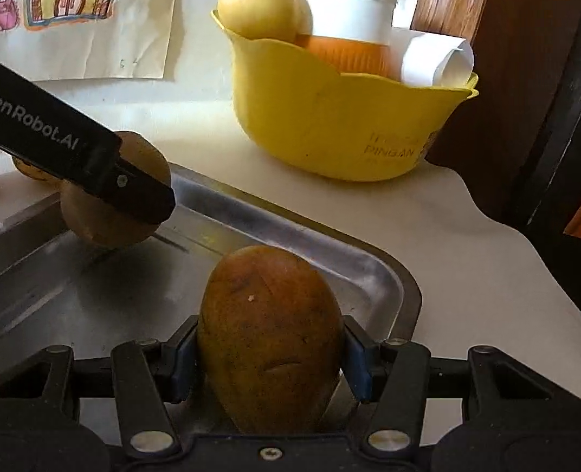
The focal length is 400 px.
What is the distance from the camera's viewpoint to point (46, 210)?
19.3 cm

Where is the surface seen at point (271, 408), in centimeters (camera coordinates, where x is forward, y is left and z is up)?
(10.3, 0.5, -4.7)

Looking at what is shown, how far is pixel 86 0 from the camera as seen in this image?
270mm

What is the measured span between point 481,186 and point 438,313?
31.8cm

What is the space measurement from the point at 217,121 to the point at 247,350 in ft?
0.938

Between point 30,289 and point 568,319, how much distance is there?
0.328 m

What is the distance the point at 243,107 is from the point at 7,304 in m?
0.212

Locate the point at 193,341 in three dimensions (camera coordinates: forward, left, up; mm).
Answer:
(116, 29, -32)

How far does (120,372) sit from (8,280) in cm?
13.4

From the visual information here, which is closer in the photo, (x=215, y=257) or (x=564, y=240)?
(x=215, y=257)

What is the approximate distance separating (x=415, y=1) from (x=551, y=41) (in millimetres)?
183

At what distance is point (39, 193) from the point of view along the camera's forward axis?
0.723 ft

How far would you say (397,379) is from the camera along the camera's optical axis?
0.079 meters

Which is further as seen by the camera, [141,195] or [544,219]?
[544,219]

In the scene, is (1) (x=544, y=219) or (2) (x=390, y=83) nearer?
(2) (x=390, y=83)

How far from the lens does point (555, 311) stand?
0.773 ft

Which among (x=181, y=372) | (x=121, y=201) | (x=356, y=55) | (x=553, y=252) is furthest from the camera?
(x=553, y=252)

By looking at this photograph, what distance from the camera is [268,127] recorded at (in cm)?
27.9

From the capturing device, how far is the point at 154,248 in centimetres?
20.7

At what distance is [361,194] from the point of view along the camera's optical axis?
298 mm

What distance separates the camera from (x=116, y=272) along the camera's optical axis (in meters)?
0.186

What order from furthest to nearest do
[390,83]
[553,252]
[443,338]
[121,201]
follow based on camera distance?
1. [553,252]
2. [390,83]
3. [443,338]
4. [121,201]

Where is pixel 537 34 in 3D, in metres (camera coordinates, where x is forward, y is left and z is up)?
(0.346, -0.276, 0.218)
